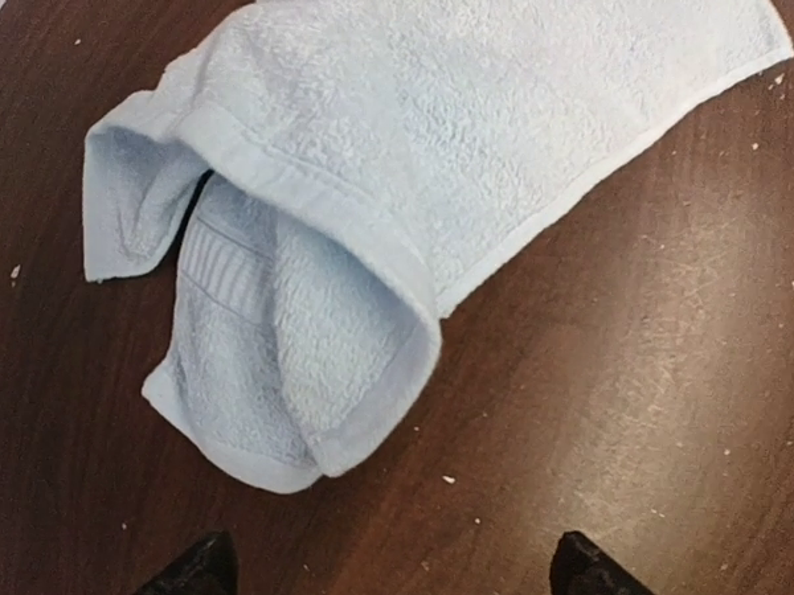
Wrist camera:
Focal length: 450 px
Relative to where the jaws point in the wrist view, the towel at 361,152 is 8cm up.
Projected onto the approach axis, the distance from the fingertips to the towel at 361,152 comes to 5cm.
